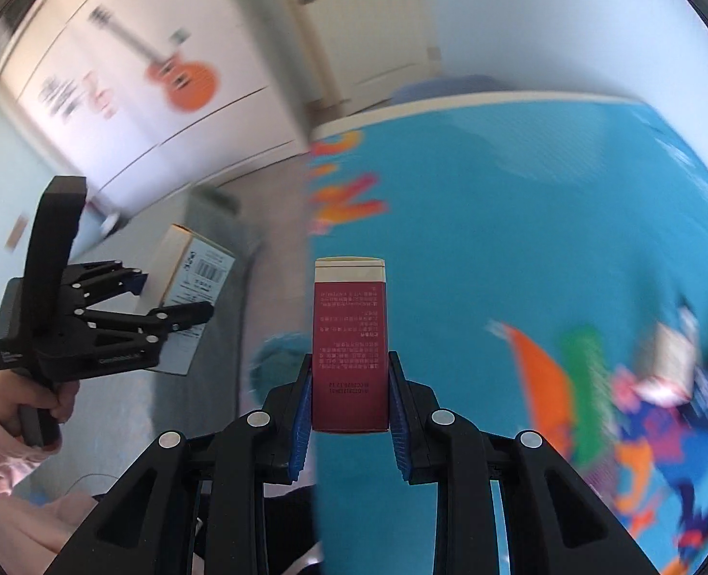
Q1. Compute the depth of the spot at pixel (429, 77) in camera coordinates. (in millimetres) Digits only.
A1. 1691

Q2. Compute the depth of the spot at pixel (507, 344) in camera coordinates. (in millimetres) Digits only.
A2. 196

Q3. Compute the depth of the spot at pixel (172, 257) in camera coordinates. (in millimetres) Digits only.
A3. 193

